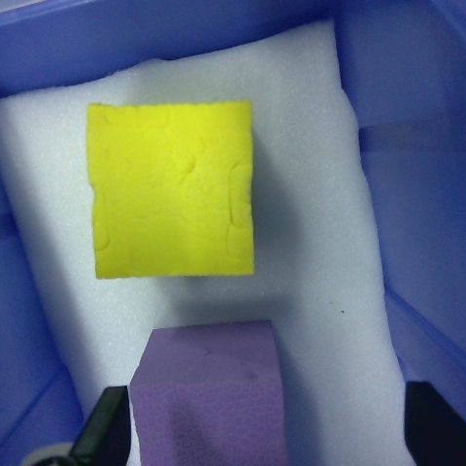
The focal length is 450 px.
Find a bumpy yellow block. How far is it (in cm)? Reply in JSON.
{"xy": [171, 165], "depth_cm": 15.7}
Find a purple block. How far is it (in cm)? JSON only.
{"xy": [205, 388], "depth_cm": 17.5}
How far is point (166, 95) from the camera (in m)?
0.21
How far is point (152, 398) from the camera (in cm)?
17.6
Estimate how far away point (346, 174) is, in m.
0.22
